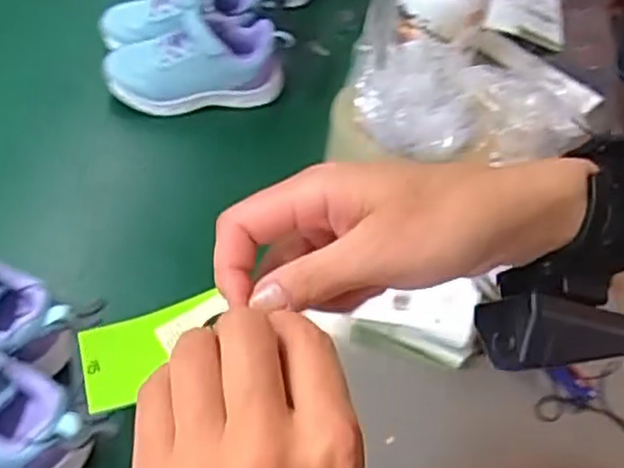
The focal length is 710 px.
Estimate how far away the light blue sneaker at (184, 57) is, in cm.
67.4
